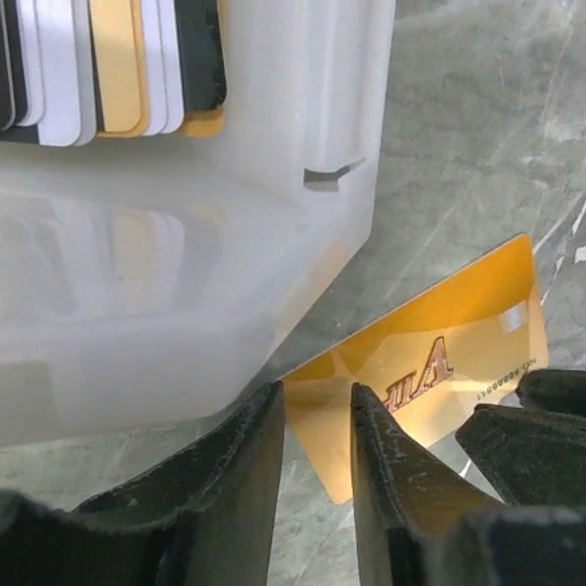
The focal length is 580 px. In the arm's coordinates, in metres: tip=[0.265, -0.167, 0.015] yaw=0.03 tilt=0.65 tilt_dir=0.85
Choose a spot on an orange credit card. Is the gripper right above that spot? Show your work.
Orange credit card: pixel (441, 356)
Where the gripper would land: (304, 381)
Offset right in the image ≈ 0.043 m
Offset up in the image ≈ -0.002 m
Image right, in the arm's axes = (cos(yaw), sin(yaw)) = (cos(0.03), sin(0.03)) = (1.000, 0.030)
Image up, in the arm's axes = (-sin(yaw), cos(yaw)) = (-0.030, 1.000)
Move = offset right × image right + offset up × image up = 0.043 × (1.000, 0.030) + (-0.002) × (-0.030, 1.000) = (0.043, -0.001) m
New position = tip + move = (0.265, -0.167) + (0.043, -0.001) = (0.308, -0.168) m
Distance to move = √(0.043² + (-0.001)²) = 0.043 m
Lined up (within 0.02 m)? 0.043 ≥ 0.02, so no
